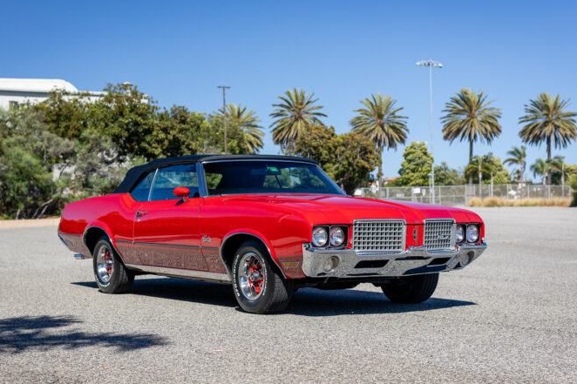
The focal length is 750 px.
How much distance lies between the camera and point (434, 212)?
7.48 meters

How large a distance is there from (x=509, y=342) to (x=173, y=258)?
3816 millimetres

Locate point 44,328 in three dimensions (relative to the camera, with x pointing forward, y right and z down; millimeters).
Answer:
(6813, -2224, 1245)

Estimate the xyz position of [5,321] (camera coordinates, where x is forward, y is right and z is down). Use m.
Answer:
(7.27, -2.75, 1.26)

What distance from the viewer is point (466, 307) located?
26.5 ft

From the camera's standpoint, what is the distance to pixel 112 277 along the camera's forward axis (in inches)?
369

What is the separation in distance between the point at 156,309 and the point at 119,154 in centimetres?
4242

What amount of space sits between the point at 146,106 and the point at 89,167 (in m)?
9.24

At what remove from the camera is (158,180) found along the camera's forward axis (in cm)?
903

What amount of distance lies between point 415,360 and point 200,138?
6015 centimetres

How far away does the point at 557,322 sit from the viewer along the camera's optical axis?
707 centimetres

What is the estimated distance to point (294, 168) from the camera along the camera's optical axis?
28.2 feet

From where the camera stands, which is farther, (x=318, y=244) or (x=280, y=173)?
(x=280, y=173)

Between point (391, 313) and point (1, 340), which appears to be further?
point (391, 313)

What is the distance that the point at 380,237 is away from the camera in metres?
7.04

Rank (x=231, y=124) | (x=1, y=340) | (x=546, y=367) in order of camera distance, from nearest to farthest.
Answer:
1. (x=546, y=367)
2. (x=1, y=340)
3. (x=231, y=124)

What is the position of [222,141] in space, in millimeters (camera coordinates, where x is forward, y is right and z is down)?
(73626, -6462, -4963)

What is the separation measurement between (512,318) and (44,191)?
1488 inches

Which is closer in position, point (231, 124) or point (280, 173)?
point (280, 173)

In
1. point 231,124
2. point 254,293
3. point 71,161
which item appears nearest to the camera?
point 254,293

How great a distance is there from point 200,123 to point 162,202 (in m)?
57.3

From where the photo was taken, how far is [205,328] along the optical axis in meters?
6.68

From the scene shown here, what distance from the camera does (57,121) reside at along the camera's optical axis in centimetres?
5033
